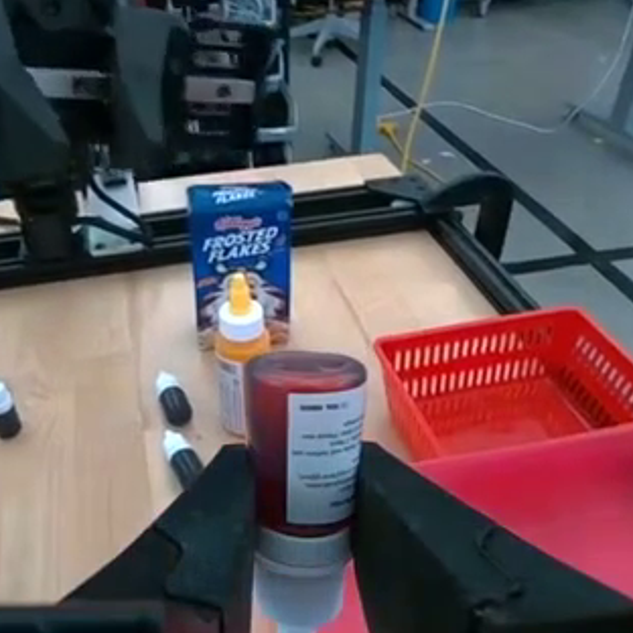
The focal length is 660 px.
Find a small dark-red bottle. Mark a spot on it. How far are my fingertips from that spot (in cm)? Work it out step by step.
Where the fingertips would meet: pixel (296, 470), depth: about 10.9 cm
Small dark-red bottle: pixel (303, 386), depth: about 8.9 cm
Forward = object depth - fingertip depth = 8.9 - 10.9 = -2.0 cm
Right of the fingertips: about -0.1 cm
Down from the fingertips: about -1.5 cm
Total distance = sqrt(forward^2 + right^2 + down^2) = sqrt((-2.0)^2 + (-0.1)^2 + (-1.5)^2) = 2.5 cm
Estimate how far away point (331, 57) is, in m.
3.73
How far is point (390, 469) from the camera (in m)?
0.09
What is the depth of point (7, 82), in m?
0.20
